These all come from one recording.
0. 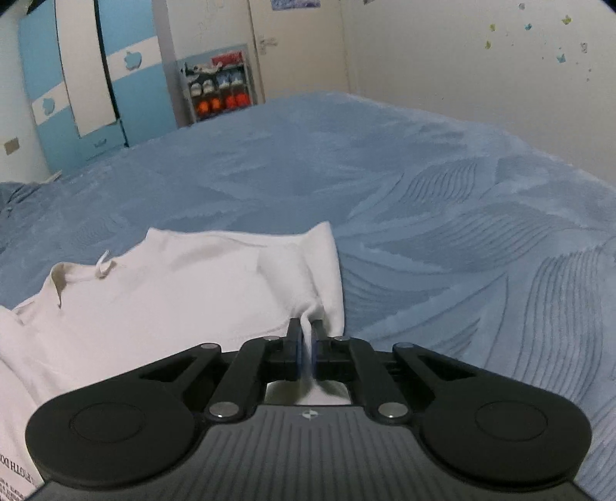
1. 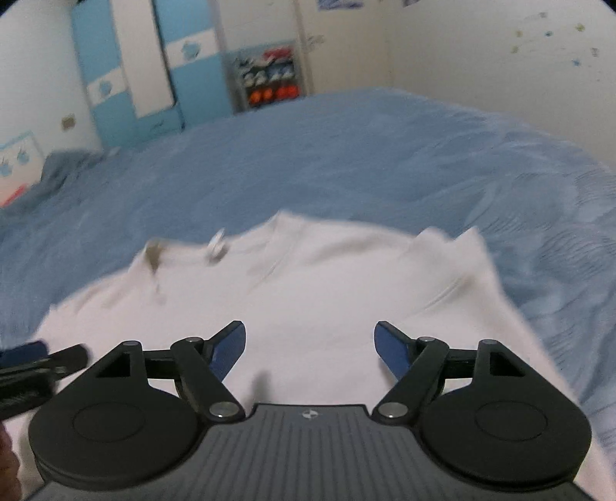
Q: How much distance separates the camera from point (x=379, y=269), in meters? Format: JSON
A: {"answer_m": 0.222}
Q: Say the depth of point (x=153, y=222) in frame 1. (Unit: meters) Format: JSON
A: {"answer_m": 0.471}
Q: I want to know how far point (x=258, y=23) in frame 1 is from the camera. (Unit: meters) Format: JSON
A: {"answer_m": 1.786}
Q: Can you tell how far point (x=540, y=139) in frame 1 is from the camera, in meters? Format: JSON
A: {"answer_m": 0.343}
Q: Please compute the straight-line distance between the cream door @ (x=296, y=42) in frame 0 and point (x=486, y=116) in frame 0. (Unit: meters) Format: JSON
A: {"answer_m": 1.658}
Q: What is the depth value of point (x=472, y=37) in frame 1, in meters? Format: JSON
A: {"answer_m": 1.073}
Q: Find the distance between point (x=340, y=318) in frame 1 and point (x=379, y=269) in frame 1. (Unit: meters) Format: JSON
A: {"answer_m": 0.054}
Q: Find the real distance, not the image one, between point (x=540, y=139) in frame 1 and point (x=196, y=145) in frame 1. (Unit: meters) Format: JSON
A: {"answer_m": 0.943}
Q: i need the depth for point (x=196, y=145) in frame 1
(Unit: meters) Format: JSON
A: {"answer_m": 0.869}
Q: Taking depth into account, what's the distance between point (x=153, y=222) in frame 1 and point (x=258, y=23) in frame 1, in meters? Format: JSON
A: {"answer_m": 2.312}
